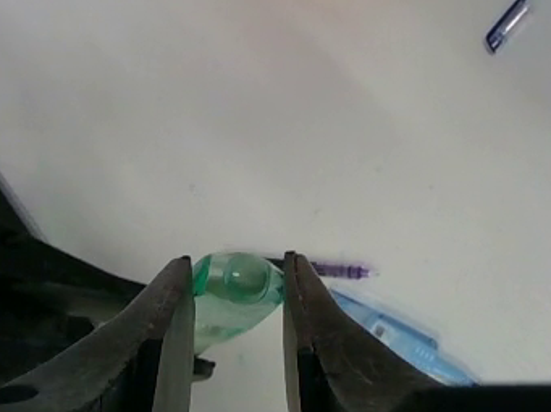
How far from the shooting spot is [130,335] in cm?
9.5

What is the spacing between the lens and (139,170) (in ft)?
1.696

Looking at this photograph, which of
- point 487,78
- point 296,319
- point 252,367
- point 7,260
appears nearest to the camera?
point 296,319

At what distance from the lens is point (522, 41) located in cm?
40.9

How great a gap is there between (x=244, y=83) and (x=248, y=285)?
0.361 metres

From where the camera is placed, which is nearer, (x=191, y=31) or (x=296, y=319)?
(x=296, y=319)

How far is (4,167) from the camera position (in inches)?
22.75

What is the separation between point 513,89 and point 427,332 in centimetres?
16.5

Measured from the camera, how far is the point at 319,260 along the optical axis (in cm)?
44.9

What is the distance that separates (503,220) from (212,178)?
0.694ft

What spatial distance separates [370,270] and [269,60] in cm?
17.4

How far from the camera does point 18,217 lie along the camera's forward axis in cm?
56.3

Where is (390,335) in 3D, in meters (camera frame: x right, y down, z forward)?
(0.074, 0.083, 0.415)

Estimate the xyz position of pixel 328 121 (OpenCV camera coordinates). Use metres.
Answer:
(0.038, -0.060, 0.456)

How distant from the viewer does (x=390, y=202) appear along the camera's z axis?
1.420ft

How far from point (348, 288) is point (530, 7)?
21.9cm

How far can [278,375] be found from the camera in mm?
451

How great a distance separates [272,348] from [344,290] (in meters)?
0.068

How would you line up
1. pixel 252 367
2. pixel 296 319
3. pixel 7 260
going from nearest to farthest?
pixel 296 319
pixel 7 260
pixel 252 367

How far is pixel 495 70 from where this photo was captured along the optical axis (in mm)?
414

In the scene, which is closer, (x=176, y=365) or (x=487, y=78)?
(x=176, y=365)

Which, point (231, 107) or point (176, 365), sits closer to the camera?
point (176, 365)

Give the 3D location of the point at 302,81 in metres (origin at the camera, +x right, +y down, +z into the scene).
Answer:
(0.020, -0.091, 0.467)
